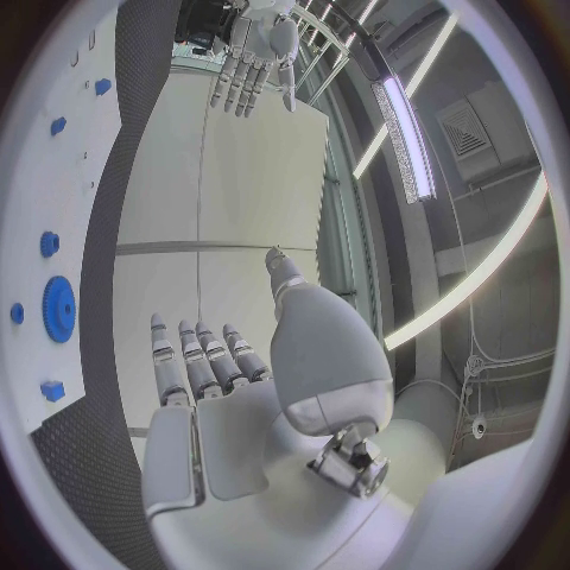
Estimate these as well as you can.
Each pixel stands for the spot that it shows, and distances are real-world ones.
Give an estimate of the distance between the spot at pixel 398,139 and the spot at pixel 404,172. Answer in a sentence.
It's about 98 millimeters.
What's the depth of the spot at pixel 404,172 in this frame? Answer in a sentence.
I'd estimate 405 millimeters.
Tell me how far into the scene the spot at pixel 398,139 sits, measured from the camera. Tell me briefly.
Roughly 377 millimeters from the viewpoint.
